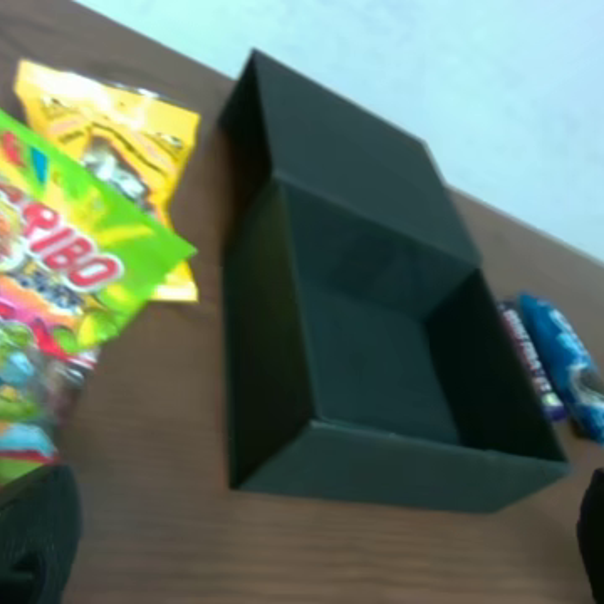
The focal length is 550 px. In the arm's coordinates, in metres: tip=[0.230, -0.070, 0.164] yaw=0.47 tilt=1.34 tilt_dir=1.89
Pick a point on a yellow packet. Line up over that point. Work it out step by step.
Yellow packet: at (123, 131)
Spot straight below the gripper: below the image
Offset right in the image ~ -0.072 m
Offset up in the image ~ 0.271 m
Image right, in the arm's axes = (cos(yaw), sin(yaw)) = (cos(0.47), sin(0.47)) = (0.892, 0.453)
Image up, in the arm's axes = (-sin(yaw), cos(yaw)) = (-0.453, 0.892)
Move = offset right * image right + offset up * image up = -0.072 * (0.892, 0.453) + 0.271 * (-0.453, 0.892) = (-0.187, 0.209) m
Goal = tip + move = (0.230, -0.070) + (-0.187, 0.209) = (0.043, 0.139) m
Distance to move = sqrt((-0.187)**2 + 0.209**2) = 0.280 m
Lined up before the move (within 0.02 m)? 0.280 >= 0.02, so no
